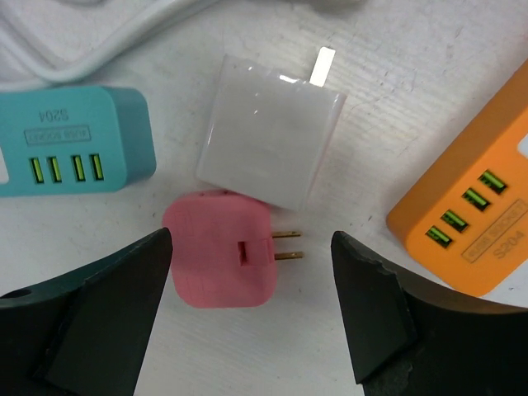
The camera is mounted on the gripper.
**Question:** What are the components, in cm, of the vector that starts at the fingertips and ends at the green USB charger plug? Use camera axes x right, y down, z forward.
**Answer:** -8.0, -4.5, -0.2

